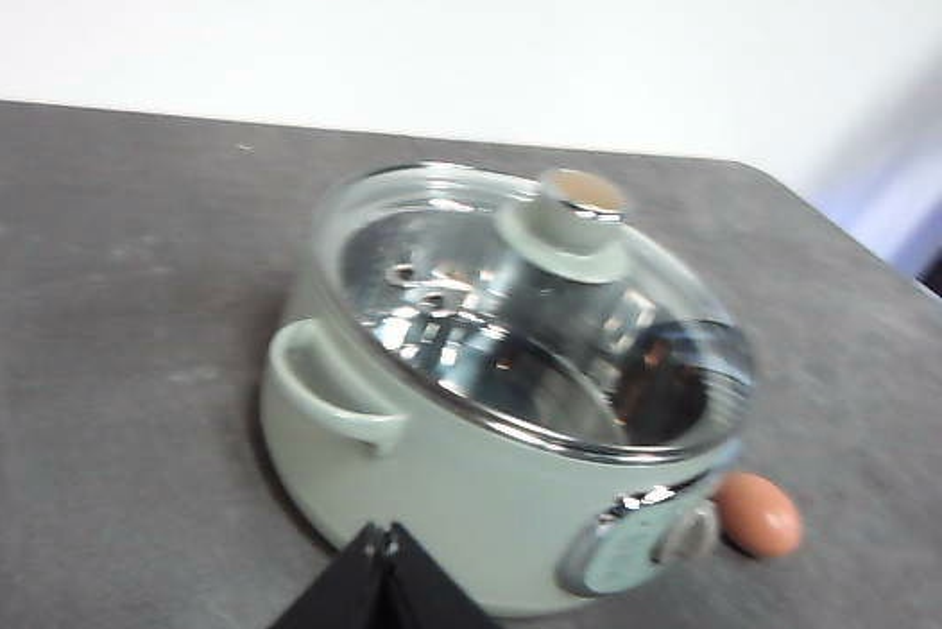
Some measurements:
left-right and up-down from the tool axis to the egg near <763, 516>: Right 23.5 cm, down 17.9 cm
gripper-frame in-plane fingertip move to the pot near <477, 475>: Right 4.0 cm, down 8.3 cm
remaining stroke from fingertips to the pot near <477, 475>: 19.1 cm
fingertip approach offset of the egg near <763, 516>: 32.8 cm
